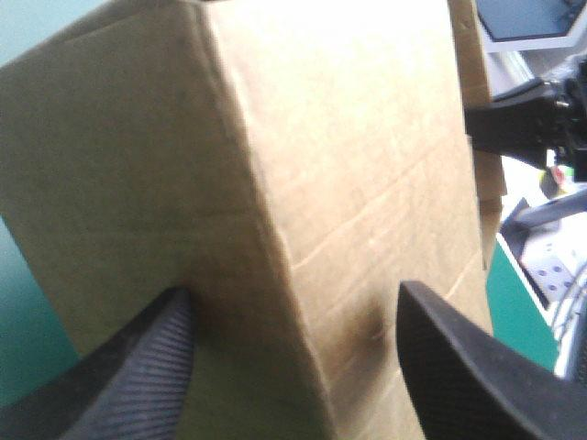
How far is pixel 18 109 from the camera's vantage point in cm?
12.9

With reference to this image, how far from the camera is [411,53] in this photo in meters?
0.159

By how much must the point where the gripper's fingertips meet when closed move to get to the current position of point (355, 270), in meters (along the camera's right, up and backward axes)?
(0.016, 0.012, -0.003)

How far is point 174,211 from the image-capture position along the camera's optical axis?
0.108 metres

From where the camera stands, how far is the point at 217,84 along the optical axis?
0.283 ft

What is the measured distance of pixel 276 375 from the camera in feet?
0.371

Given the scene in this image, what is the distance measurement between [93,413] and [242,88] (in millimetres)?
61

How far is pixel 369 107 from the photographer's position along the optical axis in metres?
0.132

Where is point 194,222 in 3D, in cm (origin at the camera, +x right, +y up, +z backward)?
(-2.2, -0.6, -10.6)

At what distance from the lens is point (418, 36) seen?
164 millimetres

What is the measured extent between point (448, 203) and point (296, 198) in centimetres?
10.8

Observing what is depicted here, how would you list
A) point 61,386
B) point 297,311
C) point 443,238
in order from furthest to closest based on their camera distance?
1. point 443,238
2. point 297,311
3. point 61,386

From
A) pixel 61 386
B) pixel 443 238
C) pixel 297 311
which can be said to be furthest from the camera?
pixel 443 238

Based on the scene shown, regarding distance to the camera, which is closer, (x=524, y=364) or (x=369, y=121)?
(x=524, y=364)

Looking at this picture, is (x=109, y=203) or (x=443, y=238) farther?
(x=443, y=238)

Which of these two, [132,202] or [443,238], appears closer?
[132,202]

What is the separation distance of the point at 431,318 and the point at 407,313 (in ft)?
0.049

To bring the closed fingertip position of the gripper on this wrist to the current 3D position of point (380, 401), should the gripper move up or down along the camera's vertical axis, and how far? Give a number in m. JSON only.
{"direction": "down", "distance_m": 0.028}

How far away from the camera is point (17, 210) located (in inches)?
6.16

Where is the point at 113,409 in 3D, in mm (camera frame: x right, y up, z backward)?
(-28, -33, -72)

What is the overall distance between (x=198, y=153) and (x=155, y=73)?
18mm

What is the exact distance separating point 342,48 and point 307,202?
0.146ft

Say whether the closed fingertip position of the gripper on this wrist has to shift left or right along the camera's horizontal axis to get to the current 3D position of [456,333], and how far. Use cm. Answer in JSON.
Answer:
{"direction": "right", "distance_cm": 3.1}

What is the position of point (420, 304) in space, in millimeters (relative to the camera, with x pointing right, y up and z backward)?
(29, -24, -100)

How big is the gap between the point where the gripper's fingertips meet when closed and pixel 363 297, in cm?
2.0

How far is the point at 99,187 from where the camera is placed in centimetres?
12.2

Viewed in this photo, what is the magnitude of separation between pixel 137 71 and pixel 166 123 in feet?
0.040
